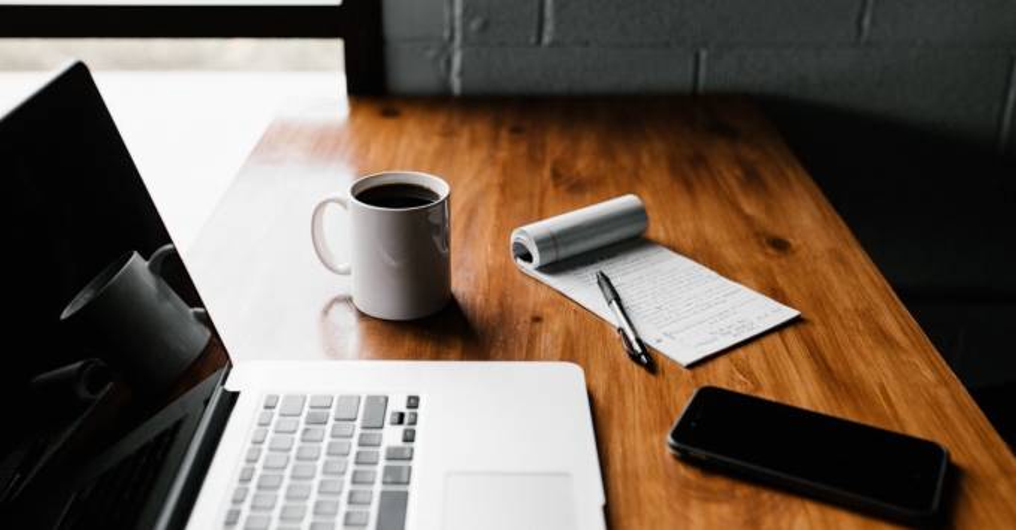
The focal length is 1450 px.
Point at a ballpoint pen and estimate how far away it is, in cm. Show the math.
Pixel: (623, 324)
Edge pixels: (598, 270), (650, 371)
Size in pixels = √((650 − 598)² + (371 − 270)²) = 114 px
Real size ≈ 7.5 cm
Depth = focal length × real size / size in pixels = 1450 × 7.5 / 114 = 95.4 cm
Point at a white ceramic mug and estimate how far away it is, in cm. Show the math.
Pixel: (393, 248)
Edge pixels: (366, 176), (419, 317)
Size in pixels = √((419 − 366)² + (317 − 176)²) = 151 px
Real size ≈ 10.1 cm
Depth = focal length × real size / size in pixels = 1450 × 10.1 / 151 = 97.0 cm
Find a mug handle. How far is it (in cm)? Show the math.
Pixel: (320, 235)
Edge pixels: (324, 199), (333, 272)
Size in pixels = √((333 − 324)² + (272 − 199)²) = 74 px
Real size ≈ 5.2 cm
Depth = focal length × real size / size in pixels = 1450 × 5.2 / 74 = 101.9 cm
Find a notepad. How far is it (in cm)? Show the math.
Pixel: (643, 281)
Edge pixels: (520, 227), (762, 332)
Size in pixels = √((762 − 520)² + (332 − 227)²) = 264 px
Real size ≈ 19.1 cm
Depth = focal length × real size / size in pixels = 1450 × 19.1 / 264 = 104.9 cm
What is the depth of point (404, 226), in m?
0.957
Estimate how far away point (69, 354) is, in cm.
77.7
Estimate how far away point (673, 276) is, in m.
1.060
